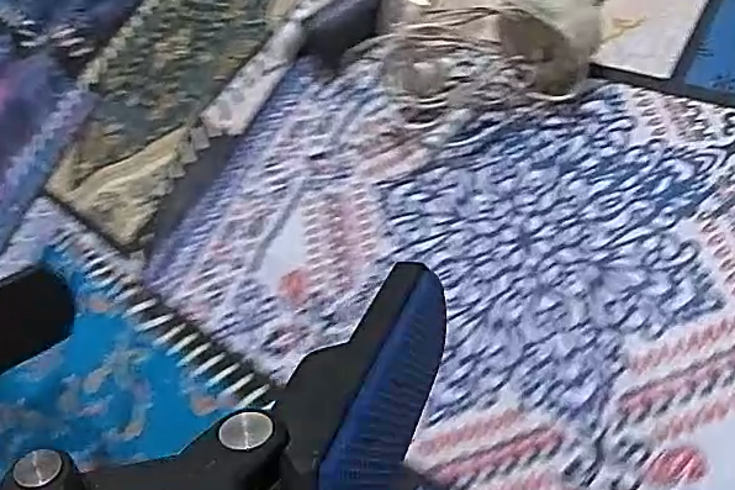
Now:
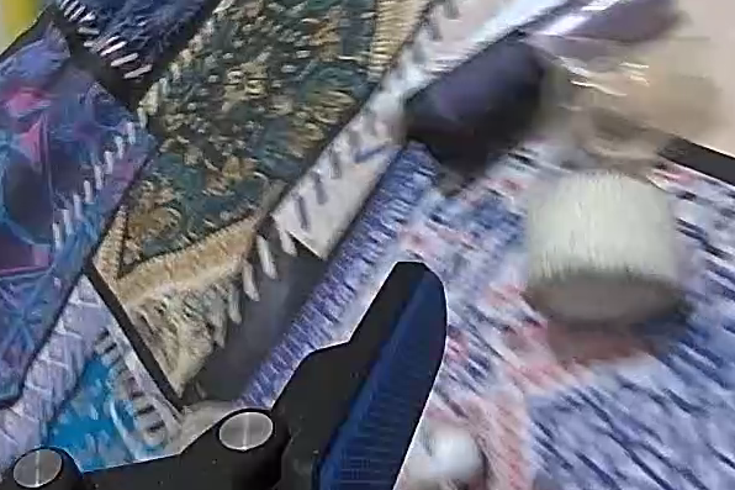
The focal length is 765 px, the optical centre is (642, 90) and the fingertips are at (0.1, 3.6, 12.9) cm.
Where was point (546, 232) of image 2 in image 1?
[383, 93]
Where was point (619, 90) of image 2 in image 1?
[427, 15]
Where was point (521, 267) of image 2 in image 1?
[367, 113]
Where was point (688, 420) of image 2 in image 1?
[466, 176]
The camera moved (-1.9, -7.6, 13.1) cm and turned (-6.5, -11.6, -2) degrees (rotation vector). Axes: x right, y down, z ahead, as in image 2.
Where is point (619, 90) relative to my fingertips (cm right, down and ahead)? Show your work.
Same point in image 1: (427, 15)
Lens distortion: small
With the camera's turn undone = (427, 15) rotated by (6.5, 11.6, 2) degrees = (589, -75)
Shift in y = -75 - 90 = -165 px
Pixels from centre = -75 - 90 = -165 px
Depth = (focal length * move down - pixels from centre * move ahead) / shift = (765 * (-7.6) - (-165) * 13.1) / (-165) = (-5814 - (-2161.5)) / (-165) = -3652.5 / (-165) = 22.1 cm
Right of the camera = (x - centre x) * depth / focal length = (619 - 642) * 22.1 / 765 = -0.7 cm
Down from the camera = (y - centre y) * depth / focal length = (90 - 90) * 22.1 / 765 = 0.0 cm
From the fingertips = (right, down, depth) - fingertips = (-0.7, 0.0, 22.1) - (0.1, 3.6, 12.9) = (-0.8, -3.6, 9.2) cm
Between the fingers? no
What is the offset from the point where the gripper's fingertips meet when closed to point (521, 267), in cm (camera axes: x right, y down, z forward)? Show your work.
Same point in image 1: (367, 113)
Lens distortion: small
With the camera's turn undone = (367, 113) rotated by (6.5, 11.6, 2) degrees = (532, 20)
Shift in y = 20 - 267 = -247 px
Pixels from centre = 20 - 90 = -70 px
Depth = (focal length * move down - pixels from centre * move ahead) / shift = (765 * (-7.6) - (-70) * 13.1) / (-247) = (-5814 - (-917)) / (-247) = -4897 / (-247) = 19.8 cm
Right of the camera = (x - centre x) * depth / focal length = (521 - 642) * 19.8 / 765 = -3.1 cm
Down from the camera = (y - centre y) * depth / focal length = (267 - 90) * 19.8 / 765 = 4.6 cm
From the fingertips = (right, down, depth) - fingertips = (-3.1, 4.6, 19.8) - (0.1, 3.6, 12.9) = (-3.2, 1.0, 6.9) cm
Between the fingers? no
